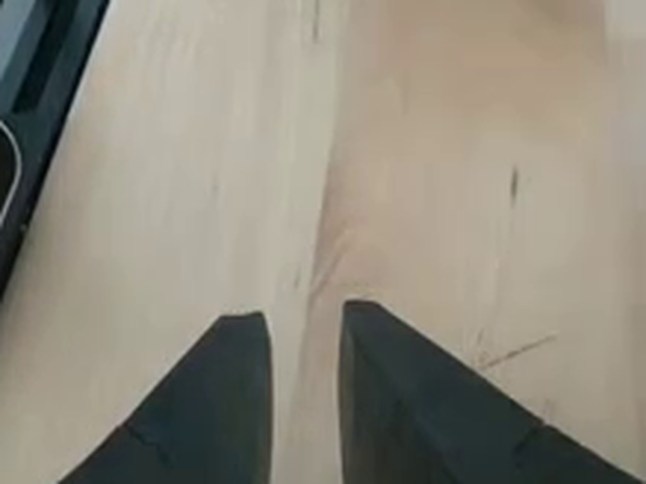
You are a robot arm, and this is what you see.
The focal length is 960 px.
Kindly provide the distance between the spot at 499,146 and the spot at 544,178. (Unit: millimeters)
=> 10 mm
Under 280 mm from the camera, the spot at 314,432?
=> yes
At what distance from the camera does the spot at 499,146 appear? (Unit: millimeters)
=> 162 mm
